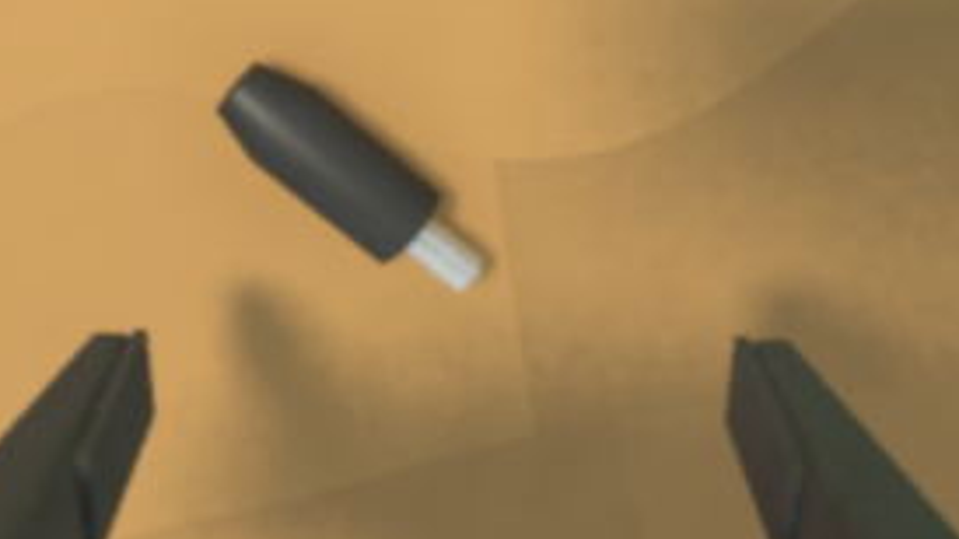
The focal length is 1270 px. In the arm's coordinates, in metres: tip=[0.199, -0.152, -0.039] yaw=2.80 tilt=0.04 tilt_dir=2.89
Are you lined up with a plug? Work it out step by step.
Plug: pixel (341, 173)
Going straight down, the gripper lands at: (431, 271)
Offset right in the image ≈ -0.011 m
Offset up in the image ≈ 0.015 m
Image right, in the arm's axes = (cos(yaw), sin(yaw)) = (cos(2.80), sin(2.80)) = (-0.942, 0.335)
Image up, in the arm's axes = (-sin(yaw), cos(yaw)) = (-0.335, -0.942)
Move = offset right * image right + offset up * image up = -0.011 * (-0.942, 0.335) + 0.015 * (-0.335, -0.942) = (0.005, -0.018) m
Target = tip + move = (0.199, -0.152) + (0.005, -0.018) = (0.204, -0.170) m
Length of the move = sqrt(0.005^2 + (-0.018)^2) = 0.019 m
Lined up (within 0.02 m)? 0.019 < 0.02, so yes
